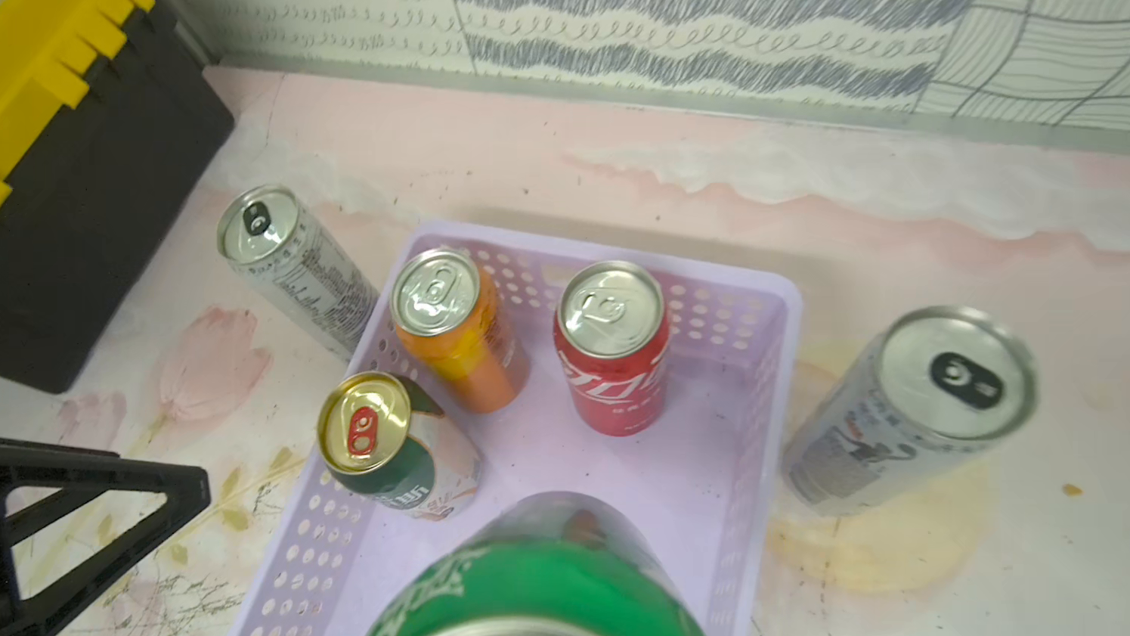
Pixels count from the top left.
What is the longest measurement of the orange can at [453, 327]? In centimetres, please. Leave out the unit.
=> 11.2
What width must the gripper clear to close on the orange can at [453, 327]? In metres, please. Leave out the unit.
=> 0.056
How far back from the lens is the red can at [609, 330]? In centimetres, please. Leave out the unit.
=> 26.5
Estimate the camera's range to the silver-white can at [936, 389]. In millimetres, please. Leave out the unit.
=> 195
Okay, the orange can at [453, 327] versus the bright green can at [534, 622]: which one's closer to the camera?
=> bright green can
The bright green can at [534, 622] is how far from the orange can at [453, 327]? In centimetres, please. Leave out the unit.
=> 23.0
